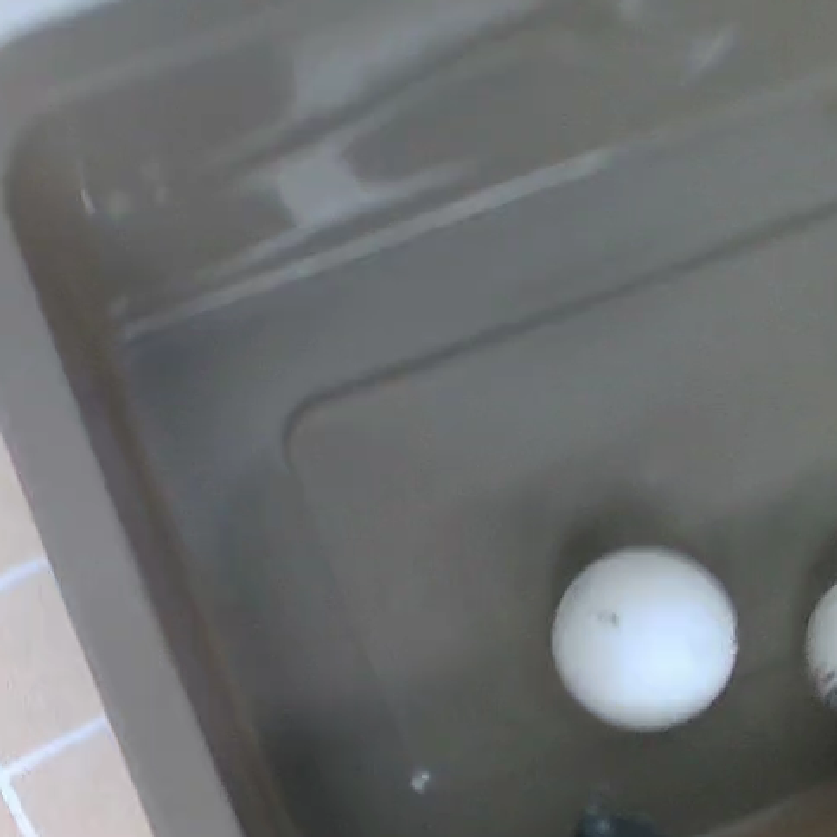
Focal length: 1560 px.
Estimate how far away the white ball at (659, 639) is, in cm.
34.1
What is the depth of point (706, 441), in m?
0.382
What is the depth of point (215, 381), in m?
0.365
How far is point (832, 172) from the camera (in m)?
0.399
